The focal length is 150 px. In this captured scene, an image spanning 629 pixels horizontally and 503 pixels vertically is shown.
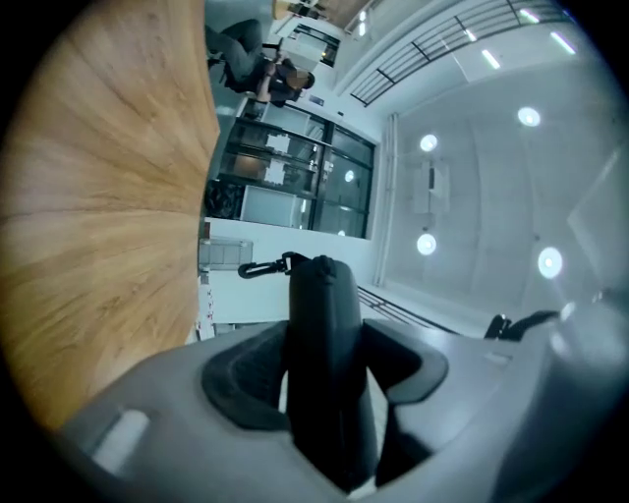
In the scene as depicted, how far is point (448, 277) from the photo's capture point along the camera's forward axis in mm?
2881

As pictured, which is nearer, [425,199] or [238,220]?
[238,220]

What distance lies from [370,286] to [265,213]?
11.564 ft

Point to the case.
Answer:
[329, 334]

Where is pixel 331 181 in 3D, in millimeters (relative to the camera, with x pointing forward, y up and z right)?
(3908, 1913, 318)

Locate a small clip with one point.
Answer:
(260,267)

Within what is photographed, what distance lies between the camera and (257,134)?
287.0 cm

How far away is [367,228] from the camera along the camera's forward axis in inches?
179.69

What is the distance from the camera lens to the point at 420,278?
138.68 inches

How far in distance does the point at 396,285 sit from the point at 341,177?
3486 millimetres

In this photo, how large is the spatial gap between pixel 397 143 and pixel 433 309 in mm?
4981

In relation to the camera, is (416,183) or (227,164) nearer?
(227,164)

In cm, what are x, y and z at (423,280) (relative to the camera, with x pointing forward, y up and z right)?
(344.2, -82.6, 273.5)

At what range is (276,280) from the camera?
126.23 inches

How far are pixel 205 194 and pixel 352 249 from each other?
3.701m

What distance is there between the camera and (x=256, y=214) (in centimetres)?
318.6

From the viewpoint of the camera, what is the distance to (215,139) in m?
0.528

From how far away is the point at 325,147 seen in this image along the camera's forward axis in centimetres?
356.0

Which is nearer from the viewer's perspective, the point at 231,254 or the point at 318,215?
the point at 231,254
